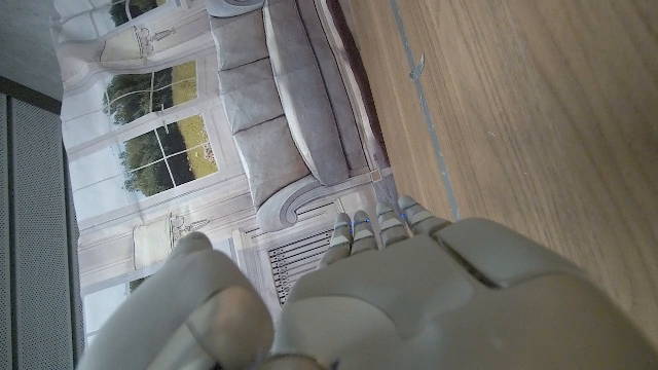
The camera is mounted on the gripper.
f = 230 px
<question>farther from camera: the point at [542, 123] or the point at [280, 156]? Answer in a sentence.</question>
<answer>For the point at [542, 123] versus the point at [280, 156], the deeper object is the point at [280, 156].</answer>
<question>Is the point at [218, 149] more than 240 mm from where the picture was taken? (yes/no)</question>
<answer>yes</answer>
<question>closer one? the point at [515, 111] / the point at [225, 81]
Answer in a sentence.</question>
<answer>Between the point at [515, 111] and the point at [225, 81], the one more in the foreground is the point at [515, 111].</answer>
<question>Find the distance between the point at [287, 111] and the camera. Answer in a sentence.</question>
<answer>In camera coordinates, the point at [287, 111] has a depth of 590 mm.</answer>
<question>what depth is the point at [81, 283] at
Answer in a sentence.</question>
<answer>The point at [81, 283] has a depth from the camera of 583 mm.</answer>
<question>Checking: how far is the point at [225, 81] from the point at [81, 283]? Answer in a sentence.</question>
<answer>As the crow flies, the point at [225, 81] to the point at [81, 283] is 605 mm.</answer>
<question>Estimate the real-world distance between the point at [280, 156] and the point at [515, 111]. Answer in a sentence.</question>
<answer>The vector from the point at [280, 156] to the point at [515, 111] has a length of 508 mm.</answer>
